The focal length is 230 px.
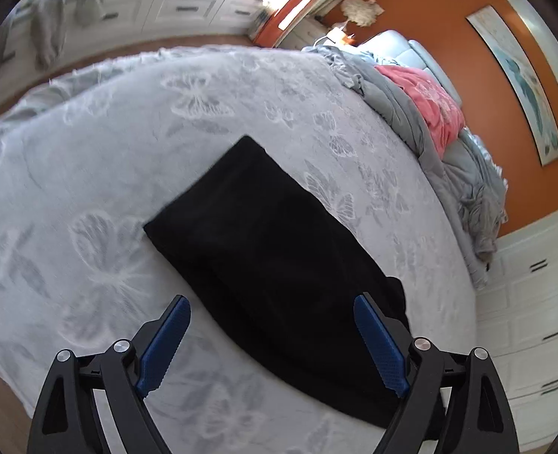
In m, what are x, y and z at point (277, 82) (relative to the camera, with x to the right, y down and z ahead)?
(-0.002, -0.290, 0.403)

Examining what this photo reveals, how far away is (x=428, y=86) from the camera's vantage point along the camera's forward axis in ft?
3.082

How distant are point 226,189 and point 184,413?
8.28 inches

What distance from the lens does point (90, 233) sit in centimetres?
14.9

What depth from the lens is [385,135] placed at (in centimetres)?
72.1

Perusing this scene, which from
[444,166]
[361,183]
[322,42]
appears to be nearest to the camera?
[361,183]

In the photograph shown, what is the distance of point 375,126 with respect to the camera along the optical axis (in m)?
0.682

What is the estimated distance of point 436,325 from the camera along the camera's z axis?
0.497 m

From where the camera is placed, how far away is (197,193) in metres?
0.197

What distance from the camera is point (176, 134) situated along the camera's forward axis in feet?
0.756

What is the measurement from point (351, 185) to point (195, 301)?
338 mm

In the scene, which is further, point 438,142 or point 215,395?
point 438,142

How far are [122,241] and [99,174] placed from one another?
71 millimetres

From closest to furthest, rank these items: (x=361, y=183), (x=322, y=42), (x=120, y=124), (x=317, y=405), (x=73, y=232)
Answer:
1. (x=73, y=232)
2. (x=120, y=124)
3. (x=317, y=405)
4. (x=361, y=183)
5. (x=322, y=42)

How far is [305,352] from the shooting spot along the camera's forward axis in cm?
21.6

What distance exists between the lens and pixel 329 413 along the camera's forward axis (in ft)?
0.720

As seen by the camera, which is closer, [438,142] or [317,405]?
[317,405]

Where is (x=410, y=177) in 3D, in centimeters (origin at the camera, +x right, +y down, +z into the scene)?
(48.3, -18.5, 74.3)

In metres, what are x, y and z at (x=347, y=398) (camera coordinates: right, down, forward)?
(0.091, 0.222, 0.232)

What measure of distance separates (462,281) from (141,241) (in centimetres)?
130.9

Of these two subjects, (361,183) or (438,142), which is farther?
(438,142)

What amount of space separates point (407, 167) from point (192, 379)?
0.904 metres

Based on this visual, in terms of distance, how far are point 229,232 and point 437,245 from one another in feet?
2.621
